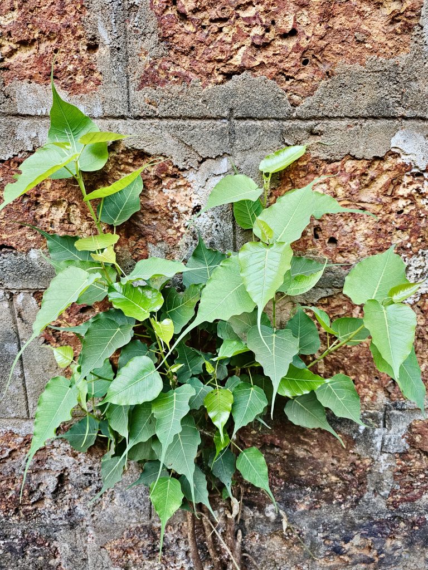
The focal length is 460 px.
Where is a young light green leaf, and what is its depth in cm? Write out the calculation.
Location: (50, 413)
Endpoints: (21, 495), (67, 378)
Apparent span = sqrt((67 - 21)**2 + (495 - 378)**2) = 126 px
True span ~ 17.6 cm
Depth = focal length * true span / apparent span = 460 * 17.6 / 126 = 64.3 cm
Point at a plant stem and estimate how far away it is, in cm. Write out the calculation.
Location: (335, 347)
Endpoints: (307, 367), (363, 326)
Apparent span = sqrt((363 - 307)**2 + (367 - 326)**2) = 69 px
True span ~ 10.4 cm
Depth = focal length * true span / apparent span = 460 * 10.4 / 69 = 69.3 cm
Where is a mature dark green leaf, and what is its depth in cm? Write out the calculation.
Location: (272, 352)
Endpoints: (268, 327), (272, 414)
Apparent span = sqrt((272 - 268)**2 + (414 - 327)**2) = 87 px
True span ~ 12.1 cm
Depth = focal length * true span / apparent span = 460 * 12.1 / 87 = 64.0 cm
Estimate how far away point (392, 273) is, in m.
0.649
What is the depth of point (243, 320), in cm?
67.3
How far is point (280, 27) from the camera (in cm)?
70.2
